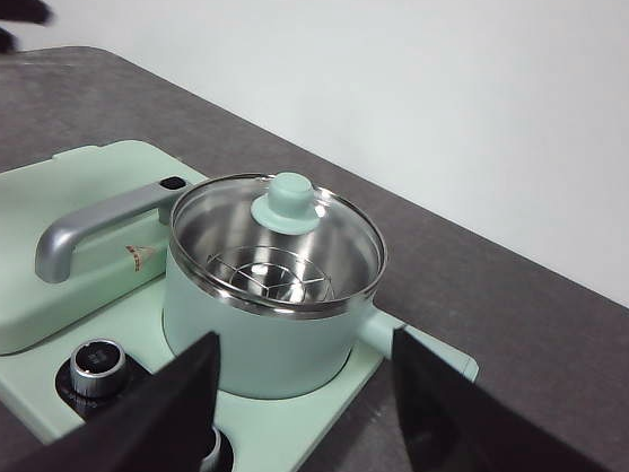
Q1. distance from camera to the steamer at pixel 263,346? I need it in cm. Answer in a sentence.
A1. The steamer at pixel 263,346 is at a depth of 33.0 cm.

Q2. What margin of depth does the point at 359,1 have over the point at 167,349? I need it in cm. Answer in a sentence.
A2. The extra depth of the point at 359,1 over the point at 167,349 is 33.9 cm.

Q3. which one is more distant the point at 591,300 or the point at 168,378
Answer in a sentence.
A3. Of the point at 591,300 and the point at 168,378, the camera is farther from the point at 591,300.

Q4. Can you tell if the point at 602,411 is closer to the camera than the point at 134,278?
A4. No.

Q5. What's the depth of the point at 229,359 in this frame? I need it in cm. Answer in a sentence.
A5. The camera is separated from the point at 229,359 by 34.2 cm.

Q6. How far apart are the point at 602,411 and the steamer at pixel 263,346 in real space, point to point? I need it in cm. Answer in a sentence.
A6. Measured point to point, the point at 602,411 and the steamer at pixel 263,346 are 37.5 cm apart.

